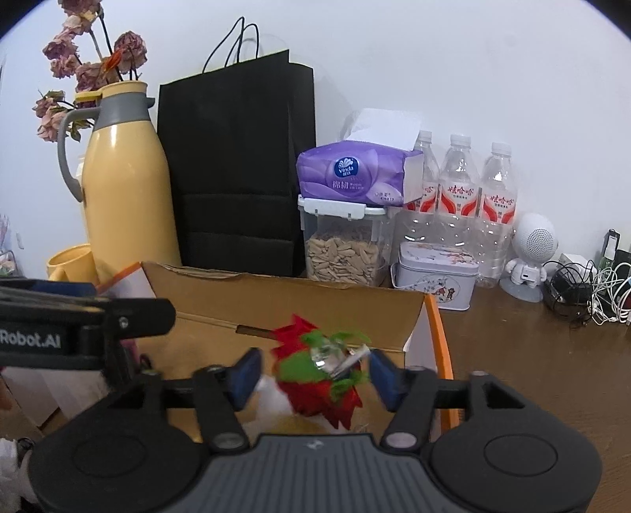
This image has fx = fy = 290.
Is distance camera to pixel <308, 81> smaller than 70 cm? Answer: yes
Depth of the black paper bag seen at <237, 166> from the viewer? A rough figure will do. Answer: 38 cm
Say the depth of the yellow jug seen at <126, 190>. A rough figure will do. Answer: 30 cm
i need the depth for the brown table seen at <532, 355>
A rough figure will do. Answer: 26 cm
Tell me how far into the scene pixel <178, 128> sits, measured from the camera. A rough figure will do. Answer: 38 cm
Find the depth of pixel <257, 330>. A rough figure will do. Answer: 31 cm
